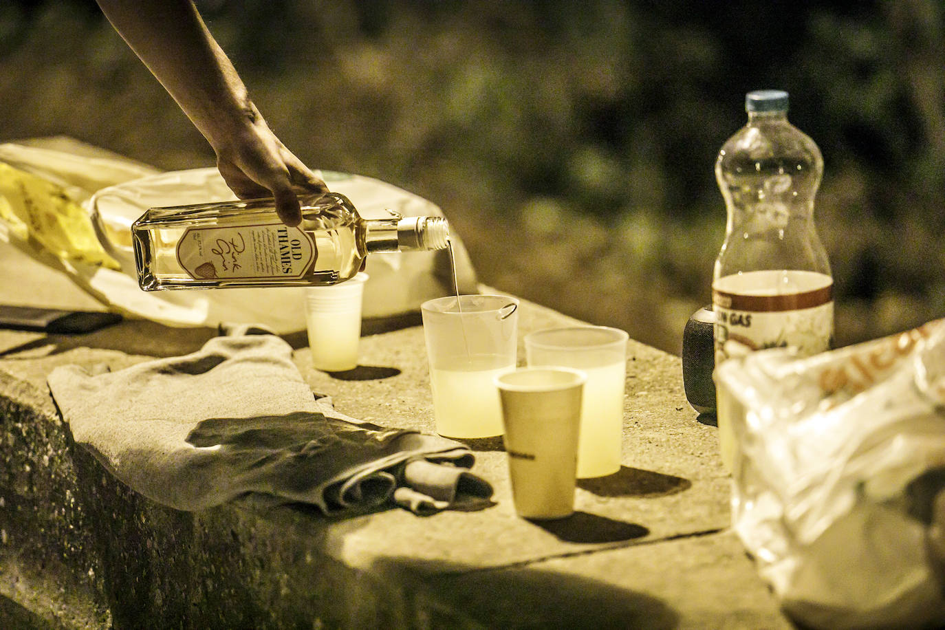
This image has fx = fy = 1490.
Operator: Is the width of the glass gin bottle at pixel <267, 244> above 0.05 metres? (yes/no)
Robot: yes
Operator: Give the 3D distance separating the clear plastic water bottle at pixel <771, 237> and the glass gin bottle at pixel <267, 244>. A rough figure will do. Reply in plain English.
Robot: Straight line: 0.4 metres.
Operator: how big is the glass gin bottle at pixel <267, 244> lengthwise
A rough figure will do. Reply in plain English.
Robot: Around 0.3 metres, longest side.
